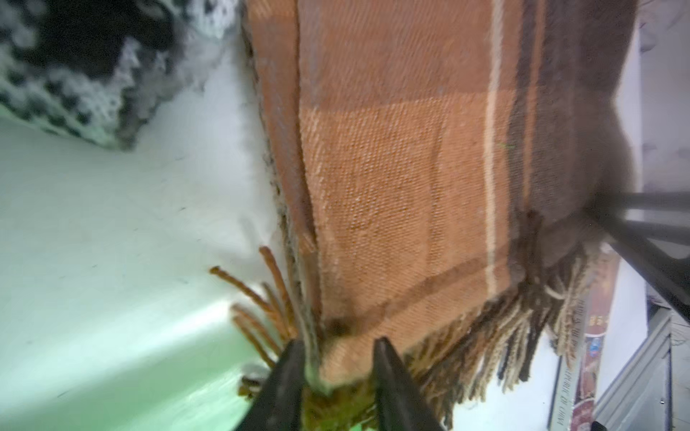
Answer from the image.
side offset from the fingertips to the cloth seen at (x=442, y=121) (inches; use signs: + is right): +2
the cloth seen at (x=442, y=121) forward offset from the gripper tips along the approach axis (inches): 2
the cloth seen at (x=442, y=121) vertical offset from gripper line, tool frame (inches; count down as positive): -3
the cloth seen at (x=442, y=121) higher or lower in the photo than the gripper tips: higher
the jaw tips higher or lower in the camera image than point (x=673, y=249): lower
